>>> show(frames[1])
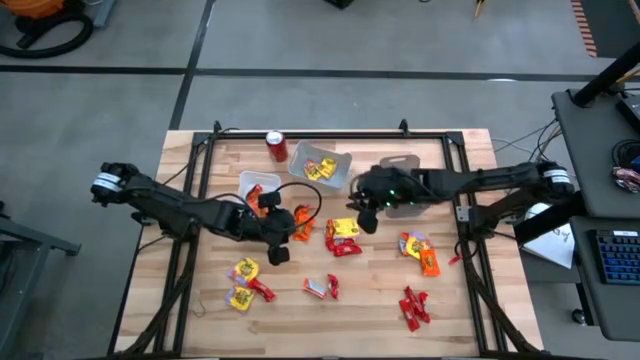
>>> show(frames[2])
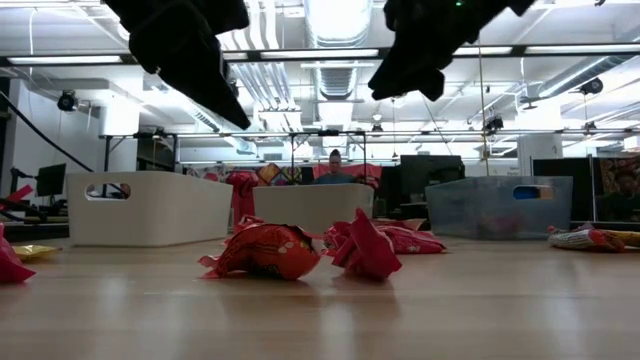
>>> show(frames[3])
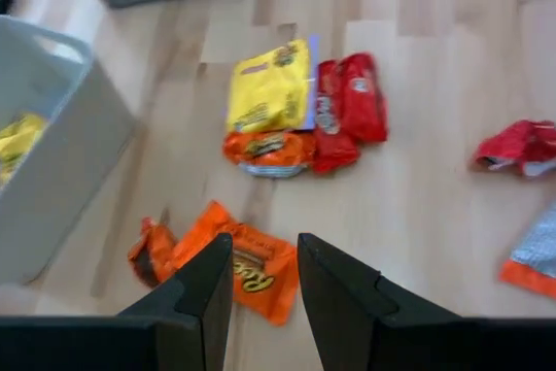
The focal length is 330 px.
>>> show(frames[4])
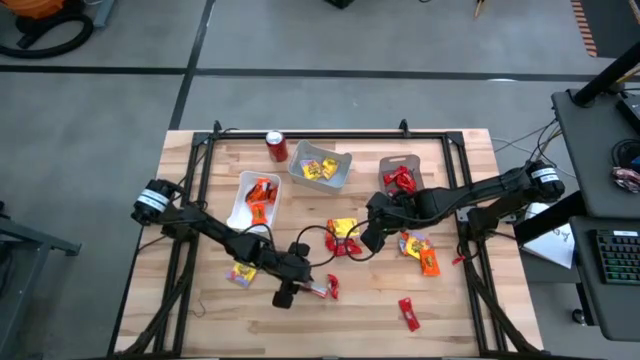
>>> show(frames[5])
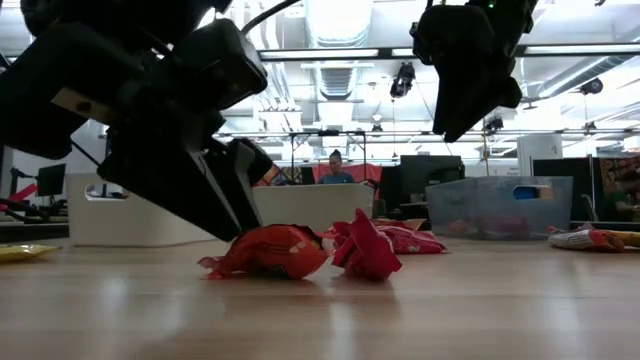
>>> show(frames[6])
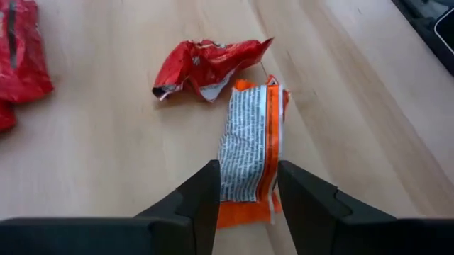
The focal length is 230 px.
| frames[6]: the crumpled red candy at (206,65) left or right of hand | Left. |
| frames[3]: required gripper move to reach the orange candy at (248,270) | Left by 0.002 m, down by 0.069 m and forward by 0.091 m. |
